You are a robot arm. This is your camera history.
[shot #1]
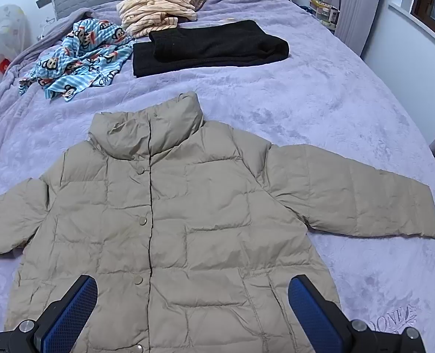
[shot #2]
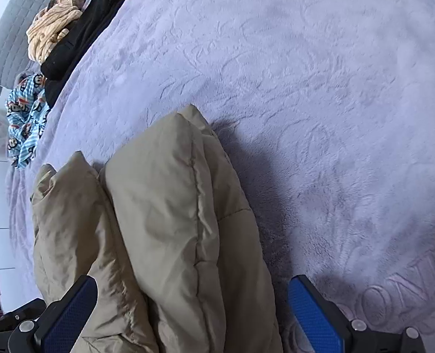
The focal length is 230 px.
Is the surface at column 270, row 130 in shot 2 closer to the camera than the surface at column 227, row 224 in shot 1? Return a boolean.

true

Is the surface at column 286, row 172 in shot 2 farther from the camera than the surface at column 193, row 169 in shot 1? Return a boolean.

false

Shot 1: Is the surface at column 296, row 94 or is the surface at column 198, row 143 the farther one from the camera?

the surface at column 296, row 94

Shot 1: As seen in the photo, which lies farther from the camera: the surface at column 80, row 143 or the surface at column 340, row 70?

the surface at column 340, row 70

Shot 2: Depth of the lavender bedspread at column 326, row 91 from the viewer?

156 millimetres

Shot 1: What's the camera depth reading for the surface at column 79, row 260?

301 millimetres

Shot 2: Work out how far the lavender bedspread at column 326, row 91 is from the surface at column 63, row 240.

228 millimetres

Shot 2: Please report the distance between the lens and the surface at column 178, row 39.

264 millimetres

